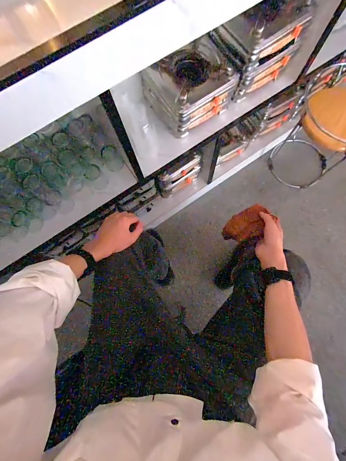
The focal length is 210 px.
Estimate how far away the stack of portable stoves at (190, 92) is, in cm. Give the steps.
Edges: (153, 111), (229, 63)
Real size ≈ 27.0 cm
Size in pixels = √((229 − 153)² + (111 − 63)²) = 90 px
Depth = focal length × real size / size in pixels = 210 × 27.0 / 90 = 63.0 cm
